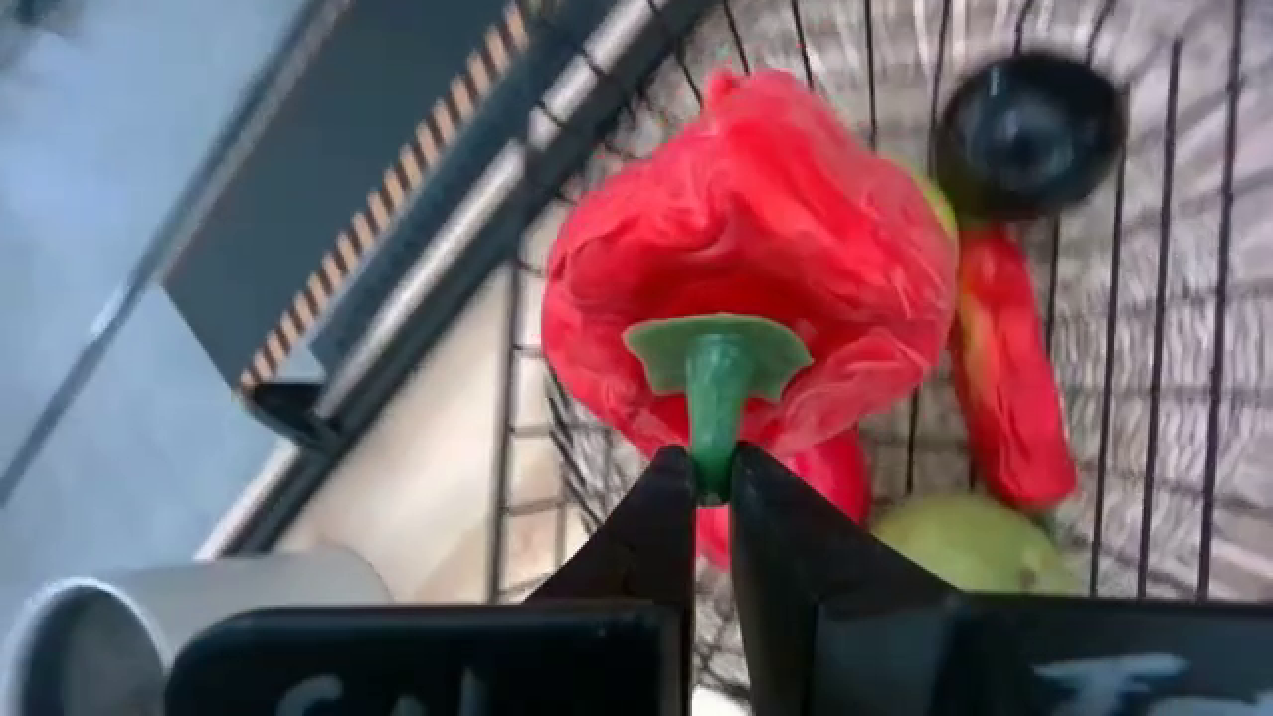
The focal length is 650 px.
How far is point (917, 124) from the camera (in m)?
0.299
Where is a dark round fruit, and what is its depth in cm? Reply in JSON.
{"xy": [1025, 130], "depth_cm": 22.1}
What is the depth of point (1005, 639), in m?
0.036
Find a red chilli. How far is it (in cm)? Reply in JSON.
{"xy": [1005, 368], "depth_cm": 24.2}
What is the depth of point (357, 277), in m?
0.410
